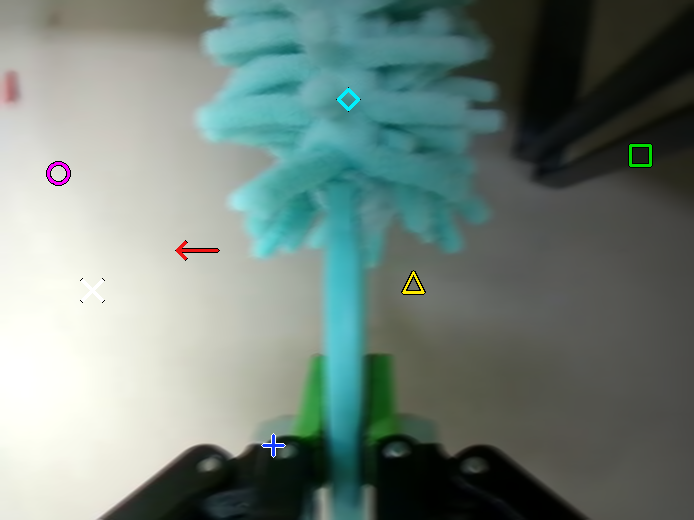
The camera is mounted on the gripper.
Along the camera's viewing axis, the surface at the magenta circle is 0.22 m out.
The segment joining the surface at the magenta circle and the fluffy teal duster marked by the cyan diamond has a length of 0.20 m.
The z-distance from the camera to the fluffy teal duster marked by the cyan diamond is 0.10 m.
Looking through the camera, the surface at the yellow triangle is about 0.19 m away.
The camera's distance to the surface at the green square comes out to 0.09 m.
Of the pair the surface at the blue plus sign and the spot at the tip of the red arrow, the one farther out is the spot at the tip of the red arrow.
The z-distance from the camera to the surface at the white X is 0.22 m.
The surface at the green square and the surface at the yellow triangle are 0.12 m apart.
